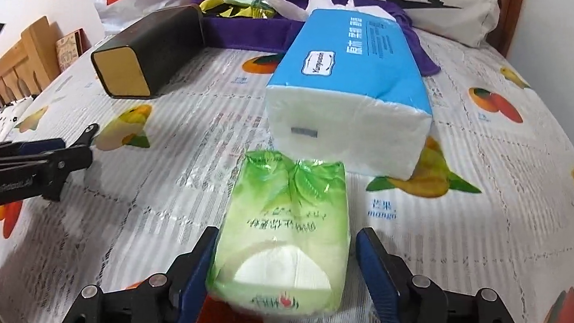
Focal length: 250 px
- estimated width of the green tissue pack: 5.3 centimeters
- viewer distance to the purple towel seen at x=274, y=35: 24.7 centimeters
